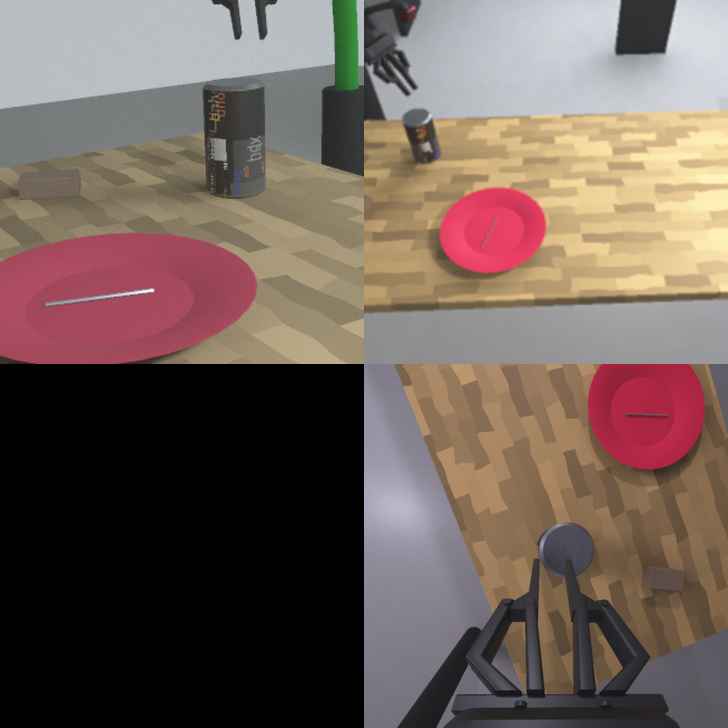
How much more depth does the plate at x=646, y=398 have than the can at x=565, y=547?
A) 12 cm B) 6 cm C) 3 cm D) 26 cm
A) 12 cm
Any idea how far the can at x=565, y=547 is from the point at x=505, y=725?
A) 9 cm B) 27 cm C) 16 cm D) 5 cm
C) 16 cm
Identify whichever of the point at x=505, y=725 and the point at x=718, y=524 lies farther from the camera.
A) the point at x=718, y=524 B) the point at x=505, y=725
A) the point at x=718, y=524
How far is the box at x=663, y=578 from where the picture was taken?
A) 32 cm B) 20 cm
A) 32 cm
please estimate depth for the point at x=668, y=585
A) 22 cm B) 32 cm
B) 32 cm
What's the depth to the point at x=449, y=461?
A) 54 cm B) 17 cm C) 31 cm
C) 31 cm
